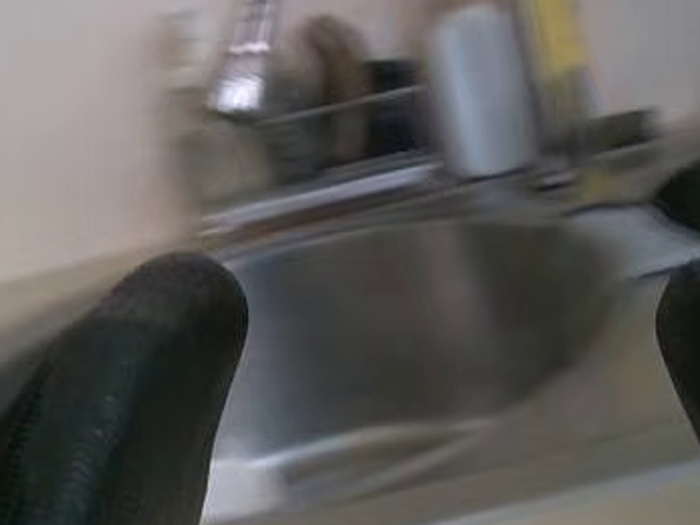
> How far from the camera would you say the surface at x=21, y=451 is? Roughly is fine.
The camera is 6 cm from the surface at x=21, y=451.
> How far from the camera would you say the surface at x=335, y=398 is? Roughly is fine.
The camera is 61 cm from the surface at x=335, y=398.
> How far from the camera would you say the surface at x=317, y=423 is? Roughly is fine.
The camera is 61 cm from the surface at x=317, y=423.
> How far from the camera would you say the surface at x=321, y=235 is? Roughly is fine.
The camera is 61 cm from the surface at x=321, y=235.
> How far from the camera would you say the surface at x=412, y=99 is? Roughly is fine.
The camera is 63 cm from the surface at x=412, y=99.
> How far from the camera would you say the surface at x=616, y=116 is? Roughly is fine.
The camera is 67 cm from the surface at x=616, y=116.
